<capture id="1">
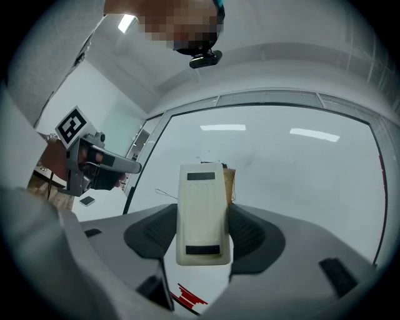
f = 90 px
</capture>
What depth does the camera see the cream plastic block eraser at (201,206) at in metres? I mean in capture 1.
0.087 meters
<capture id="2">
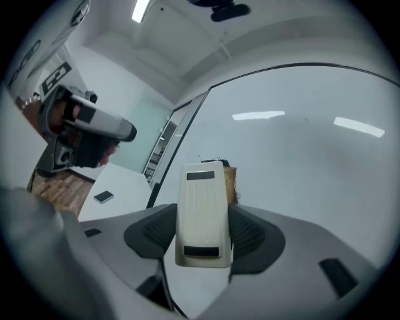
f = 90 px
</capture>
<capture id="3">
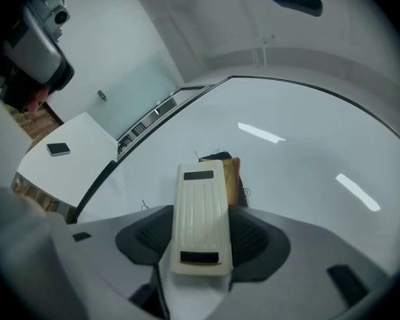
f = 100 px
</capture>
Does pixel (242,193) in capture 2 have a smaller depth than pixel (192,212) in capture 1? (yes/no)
No
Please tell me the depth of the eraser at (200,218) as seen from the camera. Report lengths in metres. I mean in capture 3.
0.085 meters
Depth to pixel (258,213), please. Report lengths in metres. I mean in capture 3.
0.066 meters
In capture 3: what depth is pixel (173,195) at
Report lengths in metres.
0.143 meters
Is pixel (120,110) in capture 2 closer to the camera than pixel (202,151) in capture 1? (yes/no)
No
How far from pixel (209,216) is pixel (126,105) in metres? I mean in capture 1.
2.723 meters
